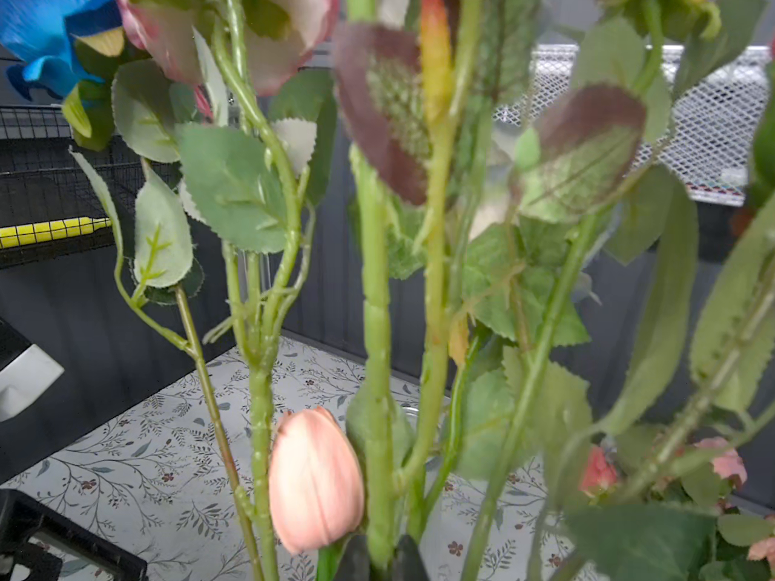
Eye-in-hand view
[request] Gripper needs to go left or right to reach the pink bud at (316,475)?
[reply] The side of the gripper that the pink bud at (316,475) is on is the left.
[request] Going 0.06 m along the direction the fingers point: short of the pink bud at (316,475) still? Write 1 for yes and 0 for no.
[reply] 0
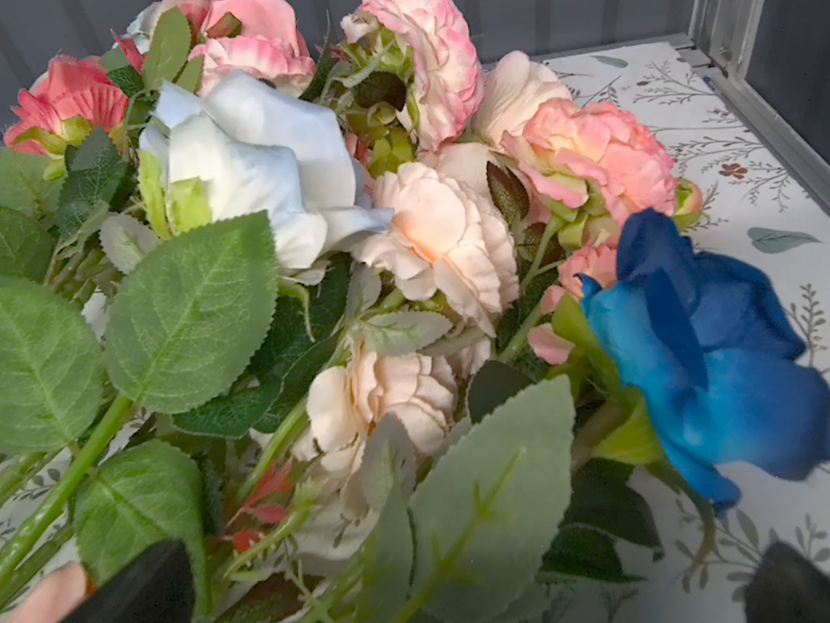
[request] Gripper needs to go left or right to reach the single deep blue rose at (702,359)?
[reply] The side of the gripper that the single deep blue rose at (702,359) is on is the right.
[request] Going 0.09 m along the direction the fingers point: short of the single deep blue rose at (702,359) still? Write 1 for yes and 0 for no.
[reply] 0
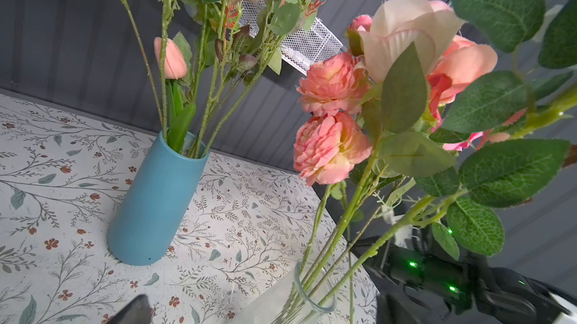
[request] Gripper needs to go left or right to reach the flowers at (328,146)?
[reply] The side of the gripper that the flowers at (328,146) is on is the right.
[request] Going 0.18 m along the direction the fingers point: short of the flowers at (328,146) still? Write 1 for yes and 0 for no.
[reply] 0
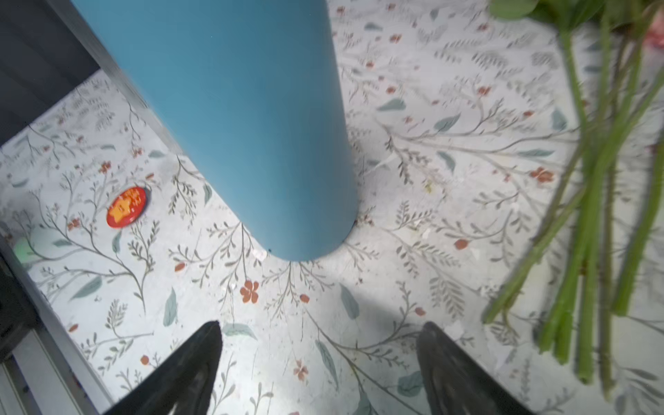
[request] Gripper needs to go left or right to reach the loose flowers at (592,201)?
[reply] The side of the gripper that the loose flowers at (592,201) is on is the right.
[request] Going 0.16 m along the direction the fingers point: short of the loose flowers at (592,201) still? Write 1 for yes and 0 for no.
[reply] 0
